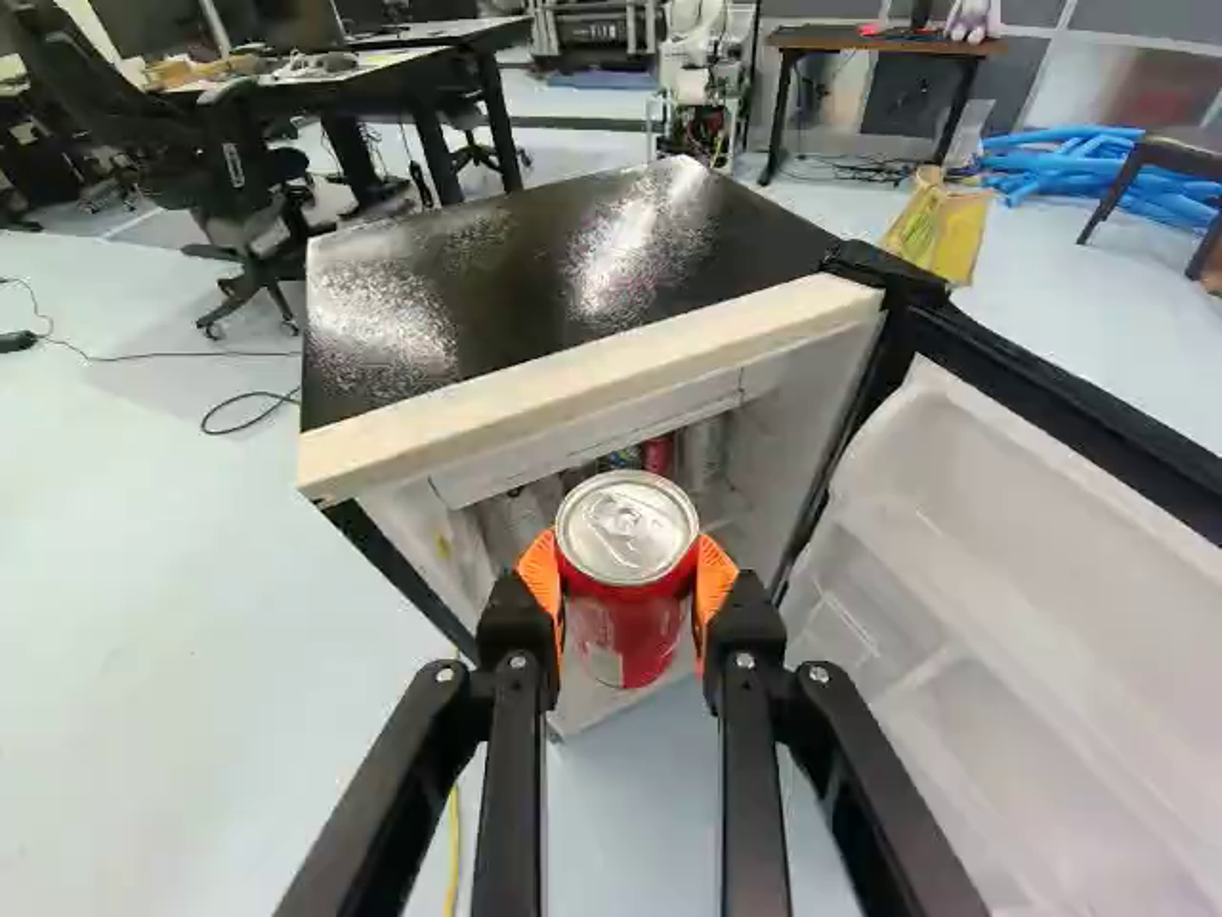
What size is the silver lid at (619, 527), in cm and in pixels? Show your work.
Actual size ≈ 5.3 cm
Edge pixels: (556, 527), (697, 527)
Apparent size = 697 - 556 = 141 px
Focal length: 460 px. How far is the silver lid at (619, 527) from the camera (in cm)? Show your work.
Depth = focal length × actual size / apparent size = 460 × 5.3 / 141 = 17.3 cm
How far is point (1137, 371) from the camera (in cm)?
148.5
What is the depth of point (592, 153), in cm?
312.0
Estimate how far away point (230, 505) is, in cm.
129.2
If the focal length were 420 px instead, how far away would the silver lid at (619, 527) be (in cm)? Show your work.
Depth = focal length × actual size / apparent size = 420 × 5.3 / 141 = 15.8 cm
